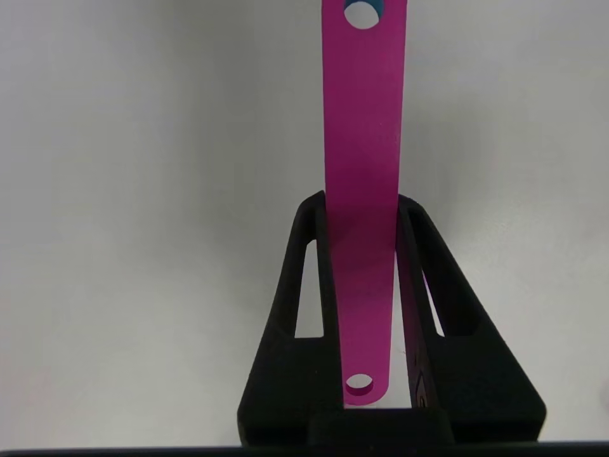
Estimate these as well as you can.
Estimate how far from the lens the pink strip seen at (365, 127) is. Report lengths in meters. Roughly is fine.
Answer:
0.11 m
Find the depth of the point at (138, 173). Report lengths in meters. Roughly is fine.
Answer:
0.17 m
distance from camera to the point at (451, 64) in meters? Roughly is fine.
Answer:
0.15 m
